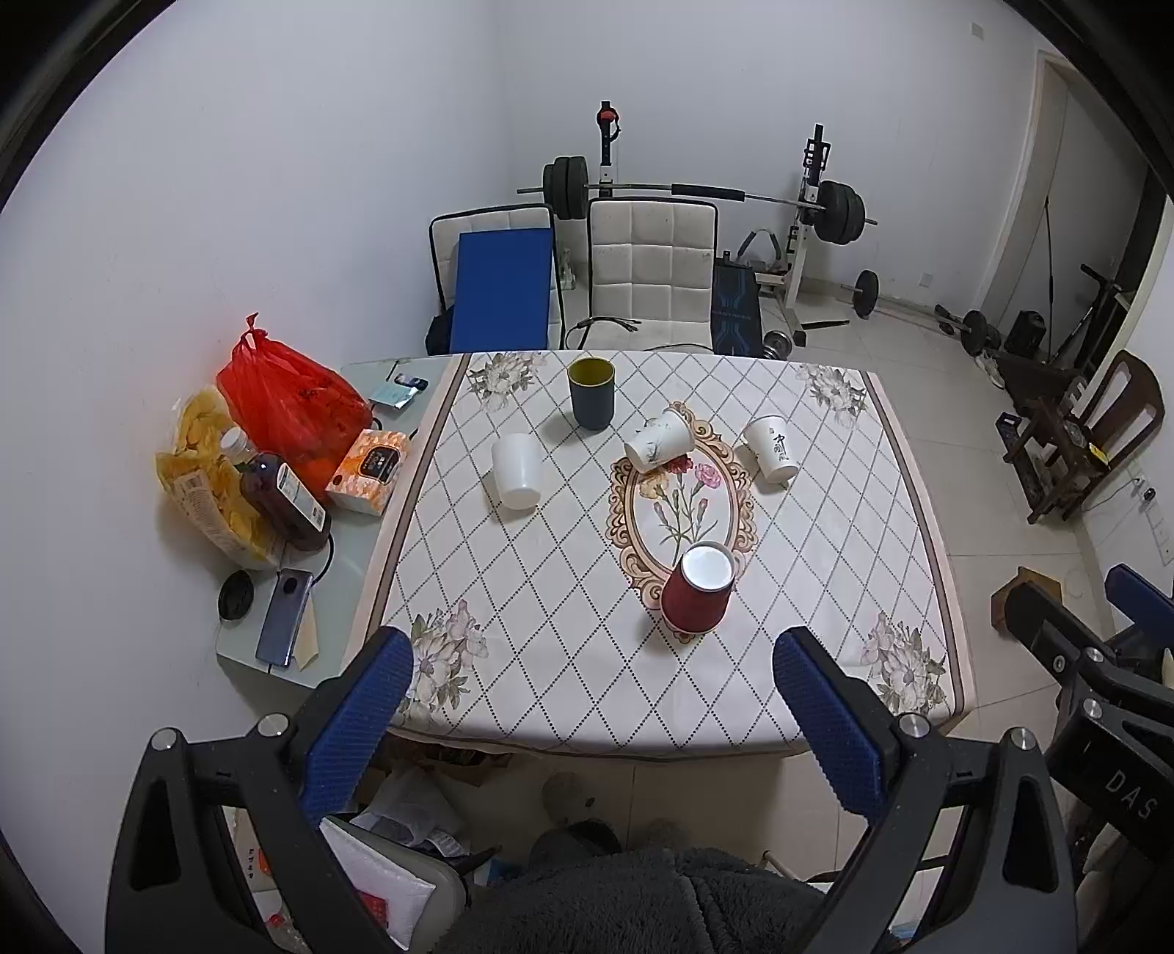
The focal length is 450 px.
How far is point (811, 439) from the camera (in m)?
0.716
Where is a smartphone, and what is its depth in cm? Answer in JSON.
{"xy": [283, 618], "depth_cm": 56.1}
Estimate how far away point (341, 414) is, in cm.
68.8
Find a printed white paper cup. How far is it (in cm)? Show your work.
Location: (659, 441)
Edge pixels: (632, 462), (689, 423)
Size in the image = √((689 − 632)² + (462 − 423)²) = 69 px
Real size ≈ 10.5 cm
Depth = focal length × real size ÷ size in the image = 450 × 10.5 ÷ 69 = 68.5 cm
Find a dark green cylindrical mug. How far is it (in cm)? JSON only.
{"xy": [591, 391], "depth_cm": 66.7}
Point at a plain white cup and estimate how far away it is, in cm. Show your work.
Location: (516, 470)
Edge pixels: (515, 433), (517, 513)
Size in the image = √((517 − 515)² + (513 − 433)²) = 80 px
Real size ≈ 11.7 cm
Depth = focal length × real size ÷ size in the image = 450 × 11.7 ÷ 80 = 65.8 cm
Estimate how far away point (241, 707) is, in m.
0.578
